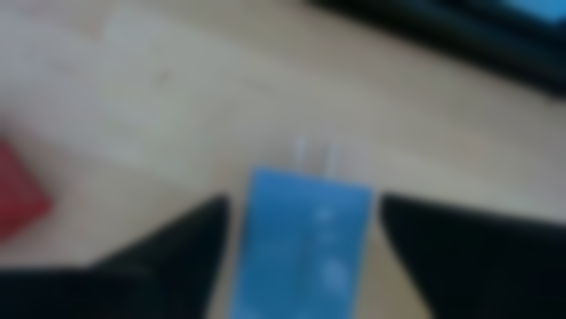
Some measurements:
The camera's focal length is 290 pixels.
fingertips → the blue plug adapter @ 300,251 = 0.016 meters
